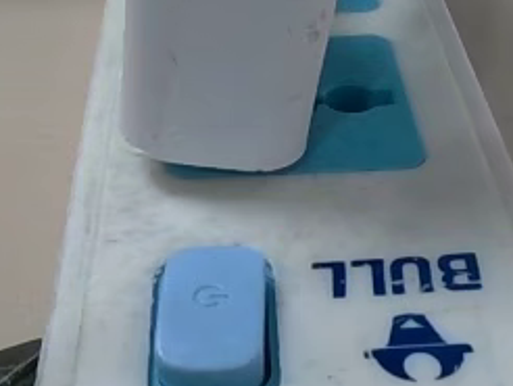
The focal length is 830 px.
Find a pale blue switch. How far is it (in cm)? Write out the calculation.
Position in the image: (211, 318)
Endpoints: (155, 322), (265, 322)
Apparent size = 265 - 155 = 110 px
True size: about 1.0 cm
Depth = focal length * true size / apparent size = 830 * 1.0 / 110 = 7.5 cm
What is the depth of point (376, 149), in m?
0.102
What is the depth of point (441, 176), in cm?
9.8
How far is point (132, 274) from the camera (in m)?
0.088
